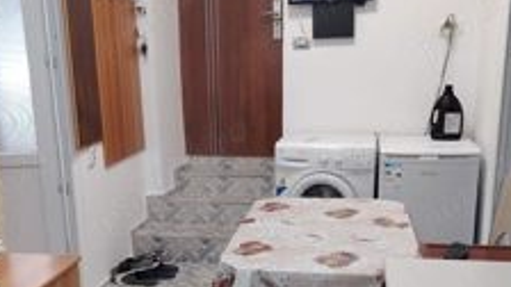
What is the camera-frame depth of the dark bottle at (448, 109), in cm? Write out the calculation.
Edges: (446, 84), (446, 140)
True size parallel to the image plane ~ 34.5 cm
Size in pixels = 140 - 84 = 56 px
Focal length ~ 630 px
Depth = focal length * true size / size in pixels = 630 * 34.5 / 56 = 388.1 cm
